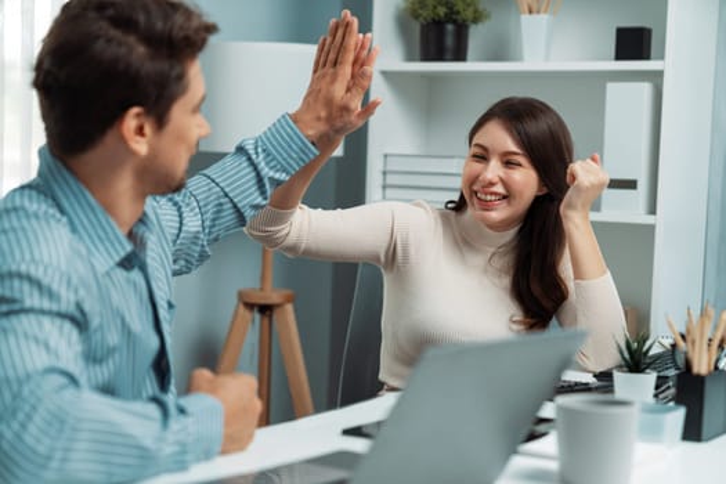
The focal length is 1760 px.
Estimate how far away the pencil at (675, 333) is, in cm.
239.4
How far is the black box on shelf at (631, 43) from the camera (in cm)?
356.4
